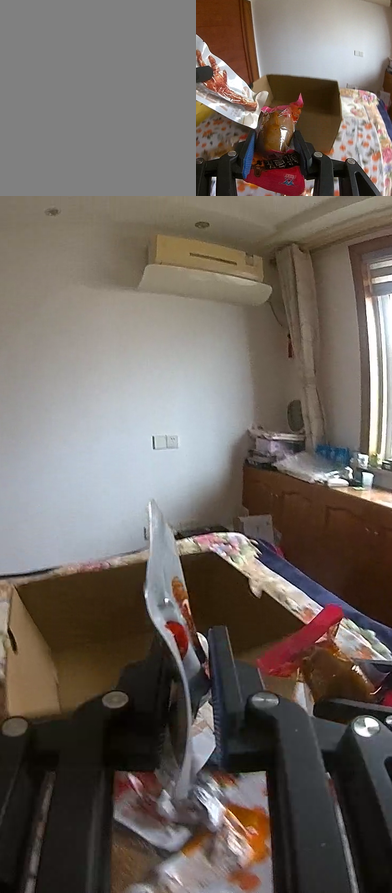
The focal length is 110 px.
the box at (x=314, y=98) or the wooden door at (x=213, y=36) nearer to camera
box

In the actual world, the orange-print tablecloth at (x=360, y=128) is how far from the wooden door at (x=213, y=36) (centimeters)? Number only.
113.6

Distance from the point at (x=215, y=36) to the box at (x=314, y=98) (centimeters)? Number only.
93.1

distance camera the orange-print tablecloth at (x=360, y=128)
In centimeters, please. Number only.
34.9

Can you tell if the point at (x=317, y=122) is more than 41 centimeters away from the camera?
No

